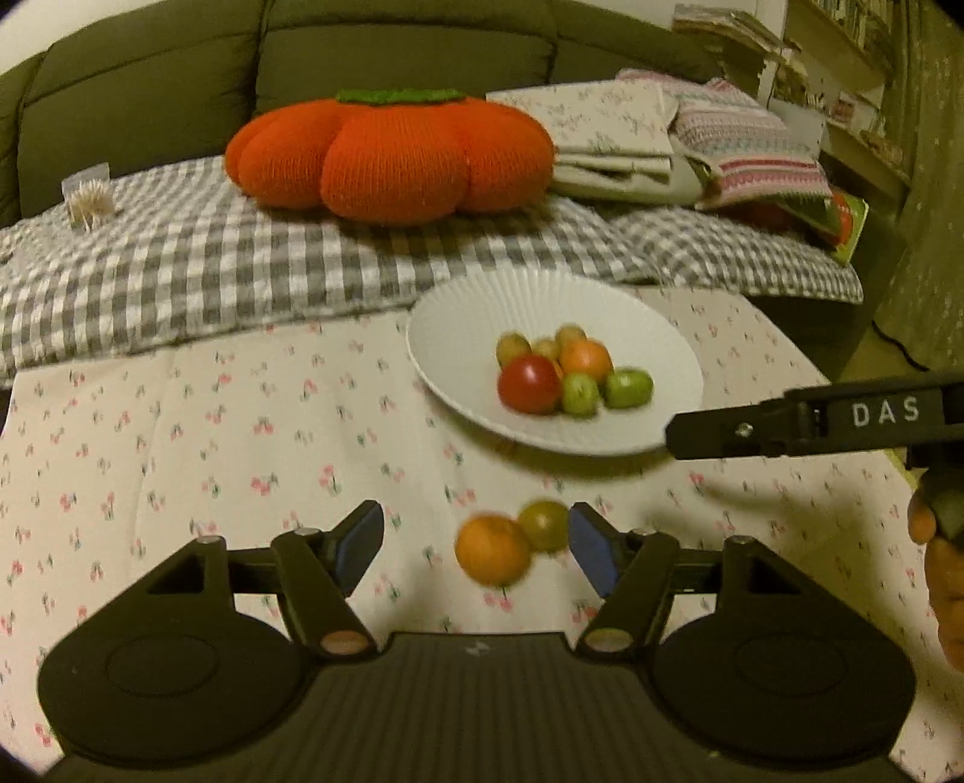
Guess how far the green tomato at x=627, y=384 is from the lens.
=> about 281mm
How wide does the orange fruit at x=493, y=553 measure?
=> about 35mm
Set the gripper width for the red tomato at x=530, y=387: how wide is it?
=> about 39mm
how far away is the orange fruit at x=493, y=553 from the camera in this shot
=> about 199mm
In terms of distance to the camera, which is greater: the red tomato at x=530, y=387 or the orange pumpkin cushion?
=> the orange pumpkin cushion
